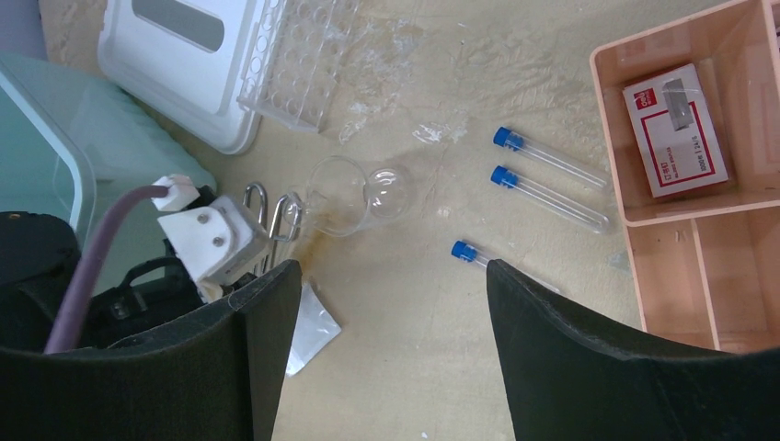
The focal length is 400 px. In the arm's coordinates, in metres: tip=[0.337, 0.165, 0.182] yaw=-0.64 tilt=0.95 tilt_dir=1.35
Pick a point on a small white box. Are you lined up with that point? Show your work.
Small white box: pixel (664, 100)
Going straight down, the gripper lands at: (508, 235)
Gap right in the image ≈ 0.094 m
Gap up in the image ≈ 0.083 m
Image right, in the arm's axes = (cos(yaw), sin(yaw)) = (cos(-0.64), sin(-0.64)) = (0.802, -0.597)
Image up, in the arm's axes = (-sin(yaw), cos(yaw)) = (0.597, 0.802)
Move = gap right × image right + gap up × image up = 0.094 × (0.802, -0.597) + 0.083 × (0.597, 0.802) = (0.125, 0.010) m
Goal = tip + move = (0.337, 0.165) + (0.125, 0.010) = (0.462, 0.175) m
Length of the move = √(0.125² + 0.010²) = 0.125 m
Lined up (within 0.02 m)? 0.125 ≥ 0.02, so no
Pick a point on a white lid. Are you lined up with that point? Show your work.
White lid: pixel (171, 50)
Going straight down, the gripper lands at: (508, 235)
Gap right in the image ≈ -0.365 m
Gap up in the image ≈ 0.192 m
Image right, in the arm's axes = (cos(yaw), sin(yaw)) = (cos(-0.64), sin(-0.64)) = (0.802, -0.597)
Image up, in the arm's axes = (-sin(yaw), cos(yaw)) = (0.597, 0.802)
Move = gap right × image right + gap up × image up = -0.365 × (0.802, -0.597) + 0.192 × (0.597, 0.802) = (-0.178, 0.372) m
Goal = tip + move = (0.337, 0.165) + (-0.178, 0.372) = (0.159, 0.537) m
Length of the move = √((-0.178)² + 0.372²) = 0.412 m
Lined up (within 0.02 m)? 0.412 ≥ 0.02, so no
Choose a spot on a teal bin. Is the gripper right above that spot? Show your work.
Teal bin: pixel (87, 149)
Going straight down, the gripper lands at: (508, 235)
Gap right in the image ≈ -0.319 m
Gap up in the image ≈ 0.068 m
Image right, in the arm's axes = (cos(yaw), sin(yaw)) = (cos(-0.64), sin(-0.64)) = (0.802, -0.597)
Image up, in the arm's axes = (-sin(yaw), cos(yaw)) = (0.597, 0.802)
Move = gap right × image right + gap up × image up = -0.319 × (0.802, -0.597) + 0.068 × (0.597, 0.802) = (-0.215, 0.245) m
Goal = tip + move = (0.337, 0.165) + (-0.215, 0.245) = (0.122, 0.410) m
Length of the move = √((-0.215)² + 0.245²) = 0.326 m
Lined up (within 0.02 m)? 0.326 ≥ 0.02, so no
